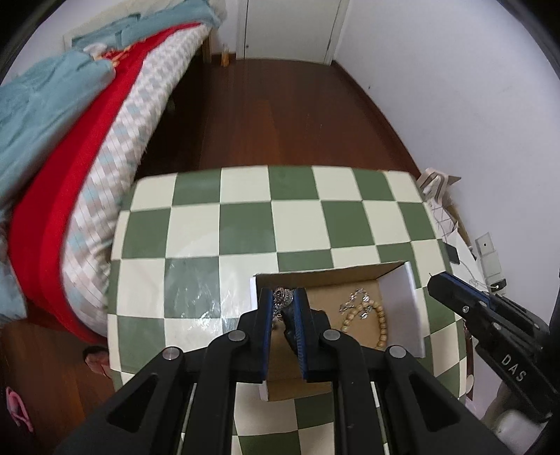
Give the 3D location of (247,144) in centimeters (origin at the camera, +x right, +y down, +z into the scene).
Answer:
(-15.6, -42.8, 91.9)

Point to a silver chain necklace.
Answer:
(282, 296)

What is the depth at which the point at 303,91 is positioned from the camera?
4.009ft

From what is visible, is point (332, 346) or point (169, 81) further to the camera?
point (169, 81)

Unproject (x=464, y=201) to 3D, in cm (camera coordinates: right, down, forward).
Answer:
(76.6, -15.2, 64.7)

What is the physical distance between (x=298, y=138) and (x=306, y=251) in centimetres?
87.3

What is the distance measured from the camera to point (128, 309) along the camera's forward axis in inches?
8.26

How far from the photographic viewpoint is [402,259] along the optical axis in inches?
11.40

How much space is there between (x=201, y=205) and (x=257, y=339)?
0.826ft

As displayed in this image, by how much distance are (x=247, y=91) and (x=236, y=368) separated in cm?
147.7

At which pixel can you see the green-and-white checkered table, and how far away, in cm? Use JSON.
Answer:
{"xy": [245, 224], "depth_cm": 28.0}

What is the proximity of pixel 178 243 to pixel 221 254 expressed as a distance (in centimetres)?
6.1

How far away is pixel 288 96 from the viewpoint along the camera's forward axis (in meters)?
1.160

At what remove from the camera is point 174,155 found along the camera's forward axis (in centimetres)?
84.4

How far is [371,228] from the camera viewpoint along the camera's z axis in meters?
0.304

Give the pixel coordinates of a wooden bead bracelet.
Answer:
(382, 324)

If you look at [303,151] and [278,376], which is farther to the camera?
[303,151]

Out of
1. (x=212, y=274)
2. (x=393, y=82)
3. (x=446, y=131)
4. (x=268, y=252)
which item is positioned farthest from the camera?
(x=393, y=82)

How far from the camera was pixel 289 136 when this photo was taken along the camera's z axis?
979mm

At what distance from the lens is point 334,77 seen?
1.434 meters

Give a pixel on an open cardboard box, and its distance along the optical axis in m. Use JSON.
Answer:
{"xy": [403, 298], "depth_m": 0.214}
